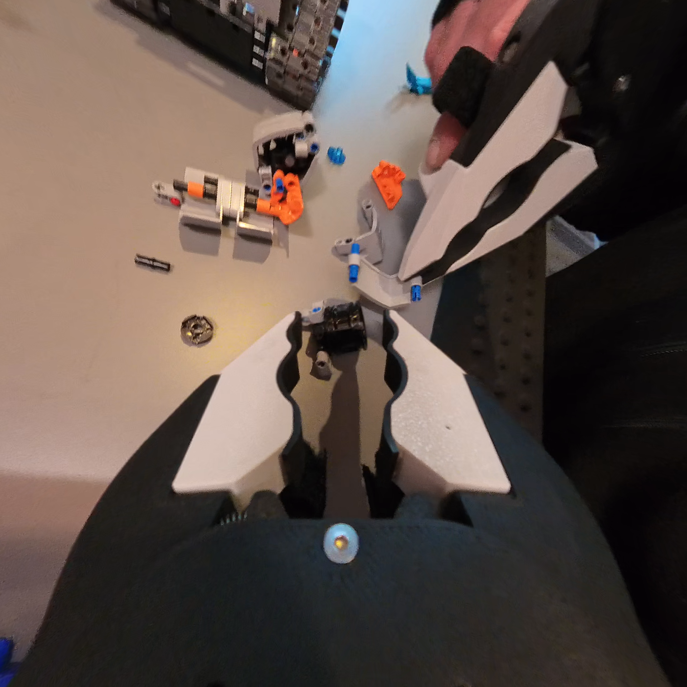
the point at [412, 366] vs the point at [305, 195] nearer:
the point at [412, 366]
line length the point at [543, 339] to the point at [135, 473]:
28 centimeters
additional distance the point at [566, 250] beyond the point at [464, 78]:
20 centimeters
measured depth of the point at [92, 58]:
19 centimeters
Euclidean distance the point at [92, 58] to the point at [305, 195]:
16 centimeters
the point at [135, 473] z-depth:
6 centimeters
